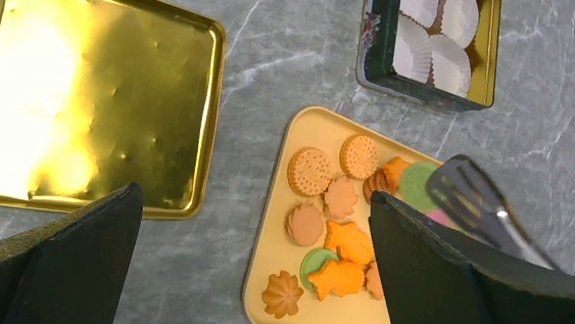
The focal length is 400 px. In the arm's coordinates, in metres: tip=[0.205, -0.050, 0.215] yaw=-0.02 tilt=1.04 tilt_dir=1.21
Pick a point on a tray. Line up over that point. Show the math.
Tray: pixel (95, 80)
Where the gripper would land: (139, 185)
Gap right in the image ≈ -0.038 m
Gap up in the image ≈ 0.082 m
Image right, in the arm's axes = (cos(yaw), sin(yaw)) = (cos(-0.02), sin(-0.02)) = (1.000, -0.020)
Image up, in the arm's axes = (-sin(yaw), cos(yaw)) = (0.020, 1.000)
Move = gap right * image right + gap up * image up = -0.038 * (1.000, -0.020) + 0.082 * (0.020, 1.000) = (-0.036, 0.083) m
Goal = tip + move = (0.205, -0.050) + (-0.036, 0.083) = (0.169, 0.033) m
Length of the move = sqrt((-0.036)^2 + 0.083^2) = 0.090 m
Already lined up (within 0.02 m)? 0.090 >= 0.02, so no
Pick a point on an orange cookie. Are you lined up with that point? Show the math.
Orange cookie: pixel (308, 168)
Where the gripper would land: (139, 185)
Gap right in the image ≈ 0.158 m
Gap up in the image ≈ 0.018 m
Image right, in the arm's axes = (cos(yaw), sin(yaw)) = (cos(-0.02), sin(-0.02)) = (1.000, -0.020)
Image up, in the arm's axes = (-sin(yaw), cos(yaw)) = (0.020, 1.000)
Move = gap right * image right + gap up * image up = 0.158 * (1.000, -0.020) + 0.018 * (0.020, 1.000) = (0.158, 0.015) m
Goal = tip + move = (0.205, -0.050) + (0.158, 0.015) = (0.363, -0.035) m
Length of the move = sqrt(0.158^2 + 0.015^2) = 0.159 m
Lined up (within 0.02 m)? 0.159 >= 0.02, so no
